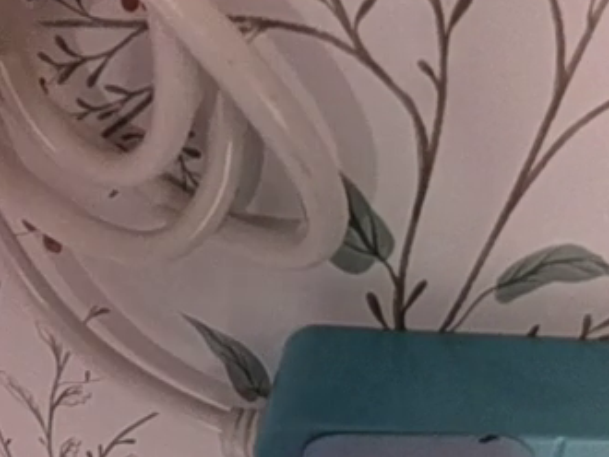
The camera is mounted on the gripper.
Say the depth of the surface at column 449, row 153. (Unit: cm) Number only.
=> 11.1
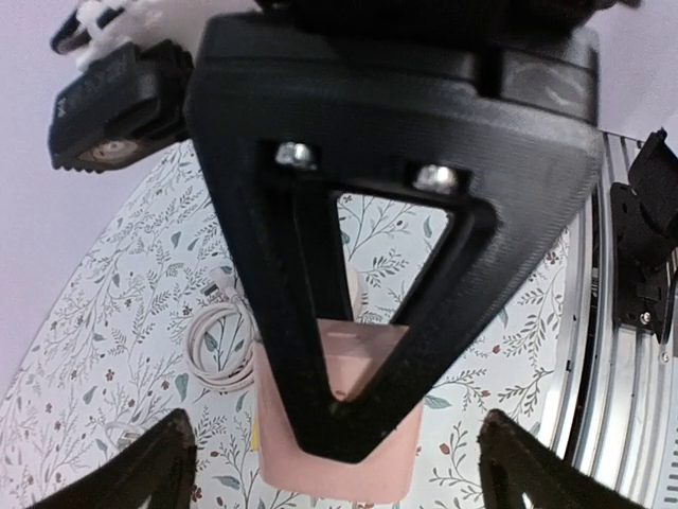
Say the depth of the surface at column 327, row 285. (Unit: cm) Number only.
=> 10.4
